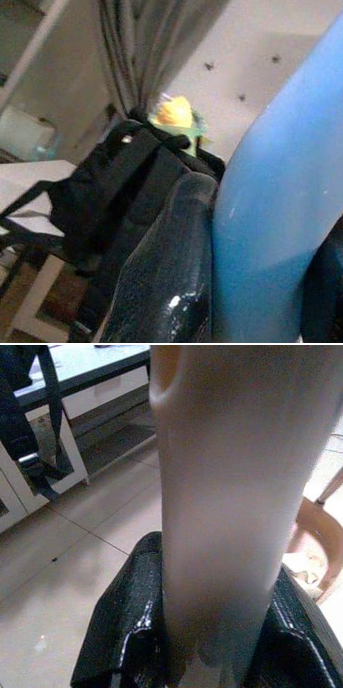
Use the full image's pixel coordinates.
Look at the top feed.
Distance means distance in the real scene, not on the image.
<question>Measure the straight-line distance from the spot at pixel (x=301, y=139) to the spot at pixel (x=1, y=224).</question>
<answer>0.684 m or so.</answer>
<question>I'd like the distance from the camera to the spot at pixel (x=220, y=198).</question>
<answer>Around 0.070 m.</answer>
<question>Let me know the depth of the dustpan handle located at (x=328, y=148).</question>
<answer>0.057 m, roughly.</answer>
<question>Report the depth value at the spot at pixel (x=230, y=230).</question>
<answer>Depth: 0.068 m.</answer>
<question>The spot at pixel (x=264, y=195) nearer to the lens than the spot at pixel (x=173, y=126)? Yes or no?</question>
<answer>yes</answer>
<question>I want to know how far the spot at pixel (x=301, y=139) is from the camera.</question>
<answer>The camera is 0.058 m from the spot at pixel (x=301, y=139).</answer>
